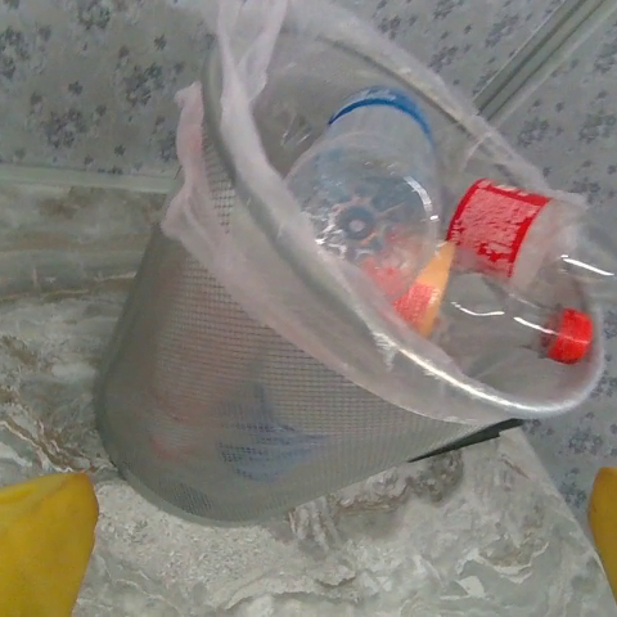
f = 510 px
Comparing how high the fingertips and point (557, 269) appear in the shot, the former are lower.
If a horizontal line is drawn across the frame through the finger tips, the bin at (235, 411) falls above it.
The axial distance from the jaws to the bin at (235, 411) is 5.8 inches.
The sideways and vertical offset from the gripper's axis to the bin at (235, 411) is 2.1 inches left and 3.6 inches down.
